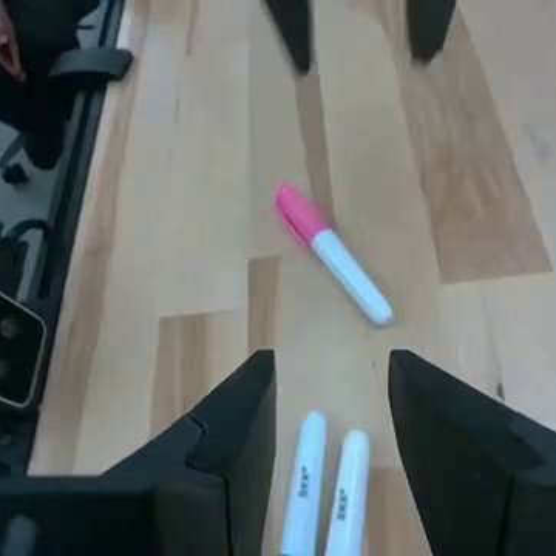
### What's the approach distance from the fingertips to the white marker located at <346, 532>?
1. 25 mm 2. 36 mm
2. 36 mm

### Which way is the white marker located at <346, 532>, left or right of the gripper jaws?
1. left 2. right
2. right

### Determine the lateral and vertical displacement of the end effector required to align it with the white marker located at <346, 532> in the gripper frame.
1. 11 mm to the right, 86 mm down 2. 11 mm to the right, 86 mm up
1. 11 mm to the right, 86 mm down

